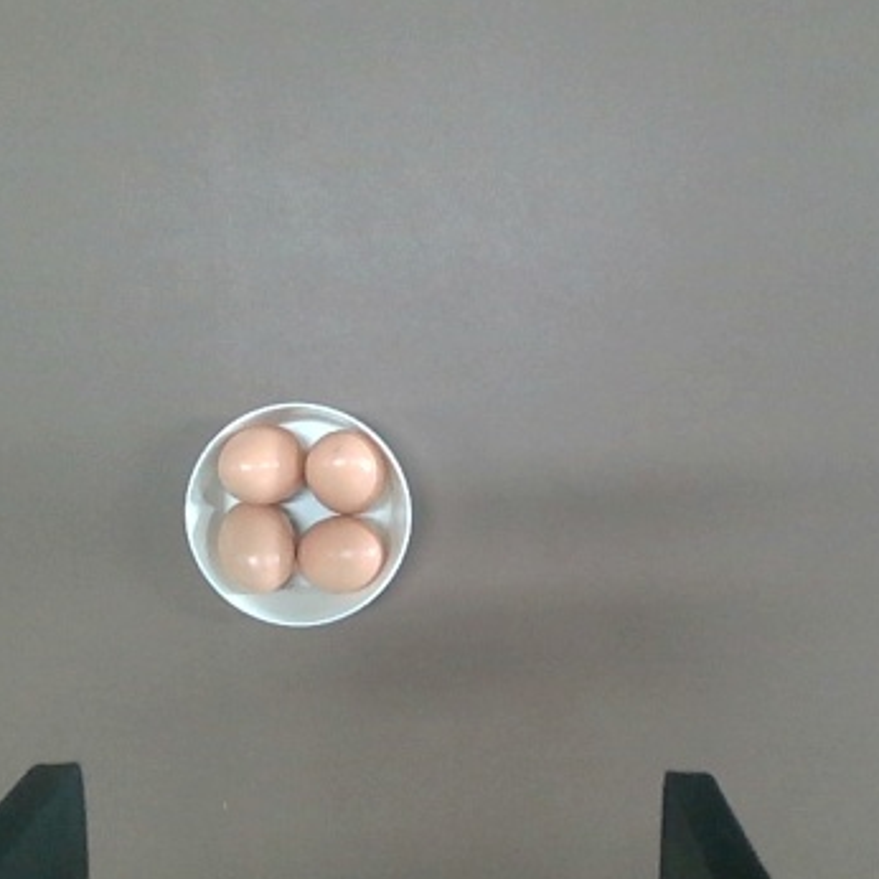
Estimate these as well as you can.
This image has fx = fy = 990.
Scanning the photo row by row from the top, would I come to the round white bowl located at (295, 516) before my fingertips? Yes.
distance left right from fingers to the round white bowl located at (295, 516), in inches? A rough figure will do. 3 in left to line up with the round white bowl located at (295, 516).
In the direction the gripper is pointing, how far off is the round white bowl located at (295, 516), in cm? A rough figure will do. 37 cm from the fingertips.
